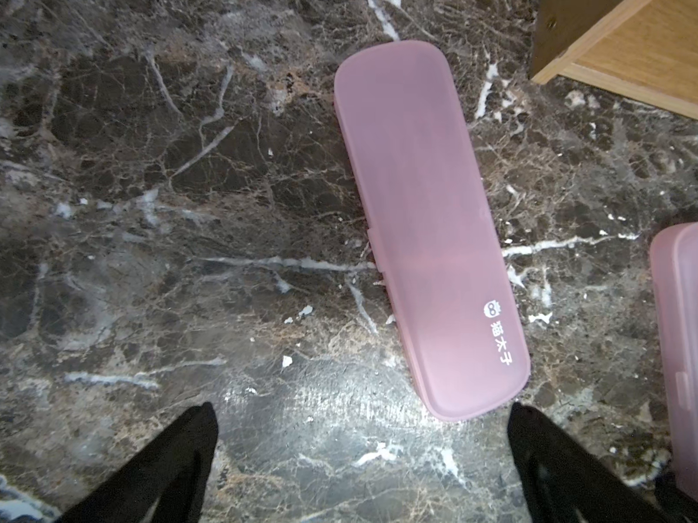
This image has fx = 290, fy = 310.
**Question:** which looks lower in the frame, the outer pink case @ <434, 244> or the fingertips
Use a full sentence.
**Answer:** The fingertips are lower in the frame.

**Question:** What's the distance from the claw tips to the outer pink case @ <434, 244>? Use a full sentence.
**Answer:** The distance separating the outer pink case @ <434, 244> from the fingertips is 10.6 cm.

